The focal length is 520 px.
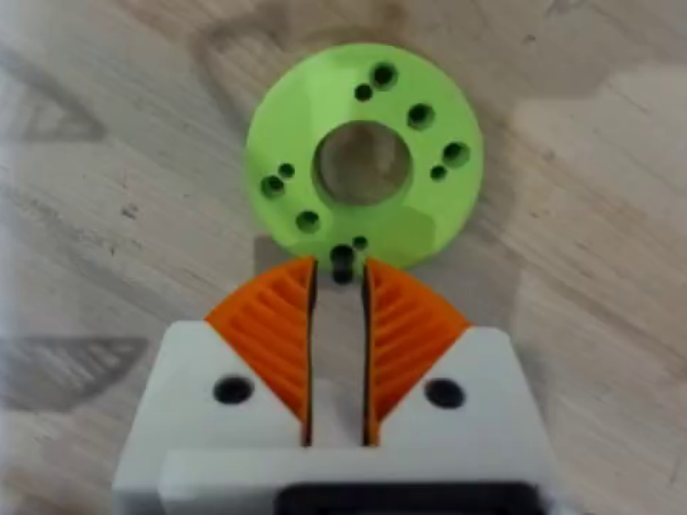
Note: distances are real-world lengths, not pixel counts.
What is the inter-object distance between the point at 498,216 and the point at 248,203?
0.350ft

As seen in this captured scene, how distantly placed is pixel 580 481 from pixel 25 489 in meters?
0.302

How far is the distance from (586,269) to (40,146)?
240 mm

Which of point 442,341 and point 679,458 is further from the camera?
point 679,458

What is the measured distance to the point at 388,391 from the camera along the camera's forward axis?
14.1 centimetres

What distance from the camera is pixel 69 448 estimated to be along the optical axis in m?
0.278

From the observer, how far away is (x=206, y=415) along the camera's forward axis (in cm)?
12.9

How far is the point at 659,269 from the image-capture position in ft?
0.756

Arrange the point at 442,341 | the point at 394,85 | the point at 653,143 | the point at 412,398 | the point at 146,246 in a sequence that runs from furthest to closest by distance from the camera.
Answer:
the point at 146,246 > the point at 653,143 > the point at 394,85 > the point at 442,341 > the point at 412,398

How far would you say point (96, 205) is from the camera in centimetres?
22.6

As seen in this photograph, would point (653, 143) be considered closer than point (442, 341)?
No

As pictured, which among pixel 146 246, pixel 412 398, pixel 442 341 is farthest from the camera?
pixel 146 246

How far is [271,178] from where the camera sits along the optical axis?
0.201 m

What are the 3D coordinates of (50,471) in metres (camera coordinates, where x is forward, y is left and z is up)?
(0.284, 0.162, -0.118)

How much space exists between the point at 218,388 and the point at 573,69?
0.173 meters

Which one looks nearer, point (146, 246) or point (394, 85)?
point (394, 85)

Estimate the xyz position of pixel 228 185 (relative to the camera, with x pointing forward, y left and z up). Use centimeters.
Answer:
(22.1, 4.9, 3.1)

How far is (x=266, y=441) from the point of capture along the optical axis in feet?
0.397

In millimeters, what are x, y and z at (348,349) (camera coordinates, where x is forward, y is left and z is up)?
(249, -2, -44)

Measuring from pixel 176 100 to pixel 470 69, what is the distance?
117mm

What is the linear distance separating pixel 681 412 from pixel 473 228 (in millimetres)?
141

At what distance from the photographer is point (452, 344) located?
0.520 feet

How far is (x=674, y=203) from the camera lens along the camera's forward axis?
22.0 cm
